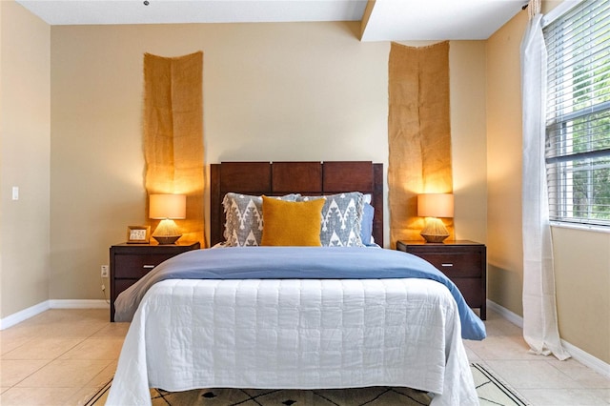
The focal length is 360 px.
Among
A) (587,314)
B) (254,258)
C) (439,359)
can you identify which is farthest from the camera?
(587,314)

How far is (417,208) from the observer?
3.46m

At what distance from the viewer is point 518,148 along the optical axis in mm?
3021

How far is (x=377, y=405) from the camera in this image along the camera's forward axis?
70.6 inches

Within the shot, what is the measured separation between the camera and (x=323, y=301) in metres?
1.62

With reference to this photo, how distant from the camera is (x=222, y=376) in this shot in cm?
161

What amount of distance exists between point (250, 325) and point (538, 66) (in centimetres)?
262

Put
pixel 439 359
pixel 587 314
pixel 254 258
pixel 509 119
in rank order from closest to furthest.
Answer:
pixel 439 359
pixel 254 258
pixel 587 314
pixel 509 119

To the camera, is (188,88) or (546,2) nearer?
(546,2)

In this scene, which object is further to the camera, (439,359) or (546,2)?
(546,2)

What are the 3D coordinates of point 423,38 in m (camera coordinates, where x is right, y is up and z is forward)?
(1.15, 1.59, 3.52)

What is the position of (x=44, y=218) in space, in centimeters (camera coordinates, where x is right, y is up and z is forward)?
(-247, -15, 344)

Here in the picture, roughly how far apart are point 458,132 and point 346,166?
1171 millimetres

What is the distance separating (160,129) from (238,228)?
4.76 ft

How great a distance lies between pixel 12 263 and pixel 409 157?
3.64m

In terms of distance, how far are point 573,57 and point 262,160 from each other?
2534 mm

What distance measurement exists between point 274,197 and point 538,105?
2081 mm

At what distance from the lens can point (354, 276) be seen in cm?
176

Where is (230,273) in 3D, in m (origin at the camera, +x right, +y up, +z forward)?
(-0.36, -0.34, 1.76)

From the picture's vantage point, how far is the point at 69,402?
1.83 metres

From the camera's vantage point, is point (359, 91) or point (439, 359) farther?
point (359, 91)

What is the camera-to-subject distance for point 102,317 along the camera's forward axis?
321 cm

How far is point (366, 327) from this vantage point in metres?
1.62
